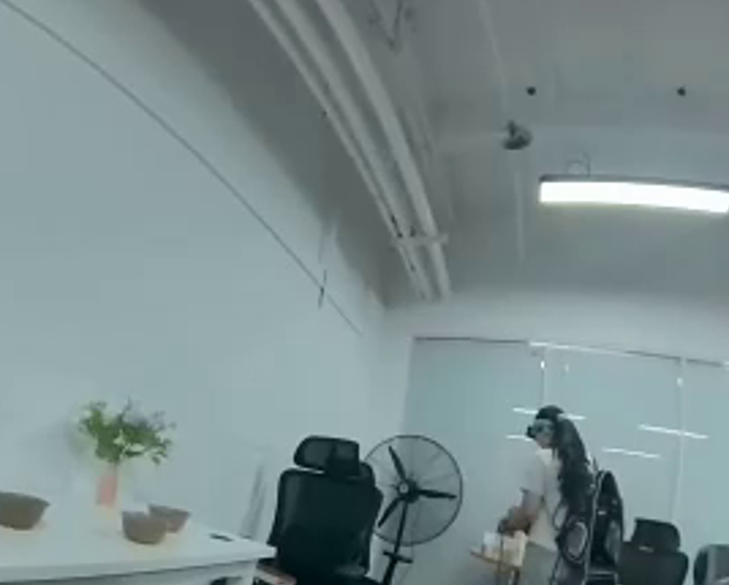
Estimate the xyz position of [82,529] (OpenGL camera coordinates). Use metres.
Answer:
(-0.529, -0.448, -0.574)

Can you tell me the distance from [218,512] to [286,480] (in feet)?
1.524

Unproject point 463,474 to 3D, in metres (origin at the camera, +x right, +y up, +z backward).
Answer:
(0.898, -1.426, -3.362)

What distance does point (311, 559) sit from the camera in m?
1.700

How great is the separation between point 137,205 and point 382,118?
140.8 cm

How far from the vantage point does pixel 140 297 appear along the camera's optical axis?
129.4cm

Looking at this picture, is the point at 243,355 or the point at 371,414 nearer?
the point at 243,355

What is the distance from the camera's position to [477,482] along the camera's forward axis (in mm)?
3311

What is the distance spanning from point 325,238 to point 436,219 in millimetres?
1451

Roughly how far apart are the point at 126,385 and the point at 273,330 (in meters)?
1.030

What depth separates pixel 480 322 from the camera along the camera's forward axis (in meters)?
4.015

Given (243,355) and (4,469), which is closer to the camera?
(4,469)

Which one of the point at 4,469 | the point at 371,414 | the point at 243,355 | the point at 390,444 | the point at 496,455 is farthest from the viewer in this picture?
the point at 371,414

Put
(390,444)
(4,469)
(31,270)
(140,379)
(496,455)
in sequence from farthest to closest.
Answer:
1. (496,455)
2. (390,444)
3. (140,379)
4. (31,270)
5. (4,469)

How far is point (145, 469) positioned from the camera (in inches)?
47.36

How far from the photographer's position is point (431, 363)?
3.926 m

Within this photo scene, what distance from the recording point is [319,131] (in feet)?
10.013

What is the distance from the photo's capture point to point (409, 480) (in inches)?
115.61

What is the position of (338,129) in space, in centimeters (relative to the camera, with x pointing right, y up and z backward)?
(-10.0, 87.2, -234.0)

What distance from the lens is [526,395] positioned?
3625 millimetres

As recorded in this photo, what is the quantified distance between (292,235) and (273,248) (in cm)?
25.2

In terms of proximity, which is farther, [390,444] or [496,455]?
[496,455]

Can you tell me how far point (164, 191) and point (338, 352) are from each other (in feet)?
6.033
